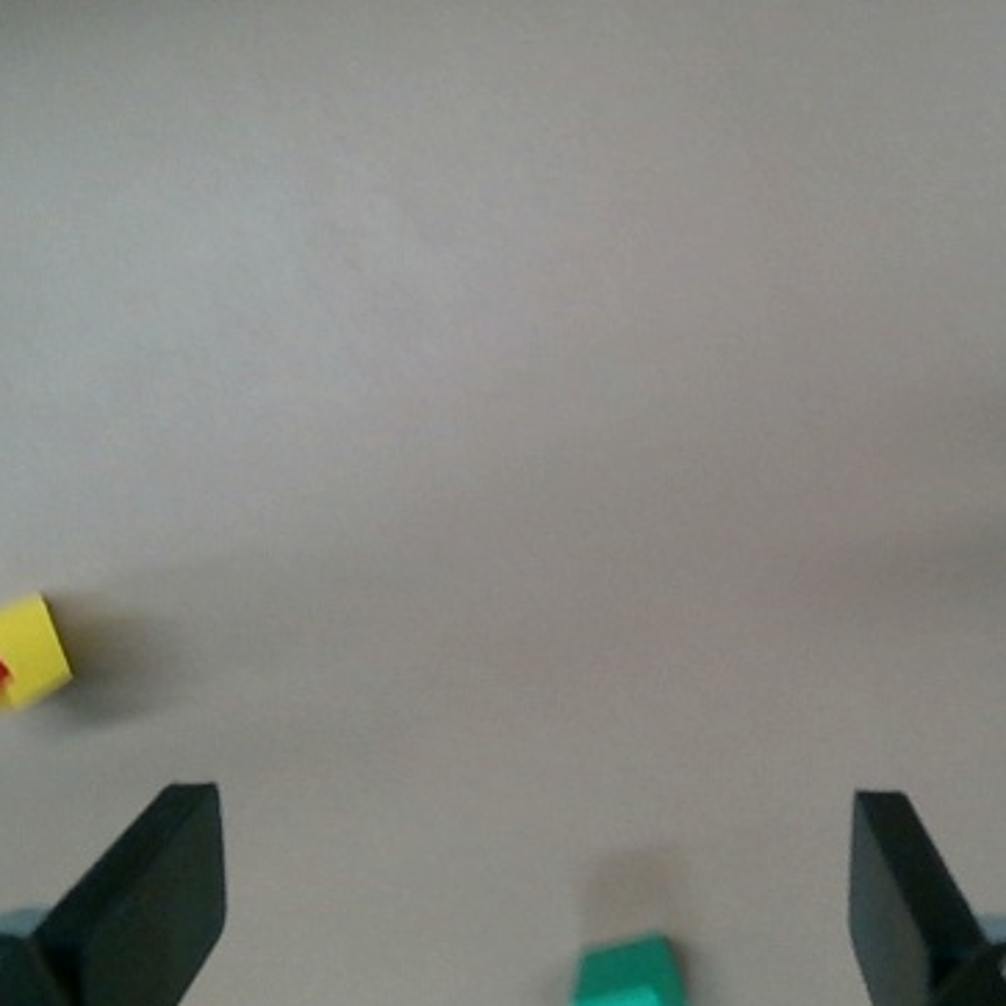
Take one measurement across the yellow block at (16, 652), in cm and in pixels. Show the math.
Real size ≈ 5.6 cm
Opposite edges: (2, 609), (34, 703)
Size in the image = √((34 - 2)² + (703 - 609)²) = 99 px
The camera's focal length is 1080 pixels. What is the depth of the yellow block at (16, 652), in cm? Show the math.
Depth = focal length · real size / size in the image = 1080 · 5.6 / 99 = 61.1 cm
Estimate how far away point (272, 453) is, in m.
0.577
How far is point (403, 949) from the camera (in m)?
0.615
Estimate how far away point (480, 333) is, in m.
0.556
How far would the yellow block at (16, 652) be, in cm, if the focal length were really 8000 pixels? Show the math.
Depth = focal length · real size / size in the image = 8000 · 5.6 / 99 = 452.5 cm
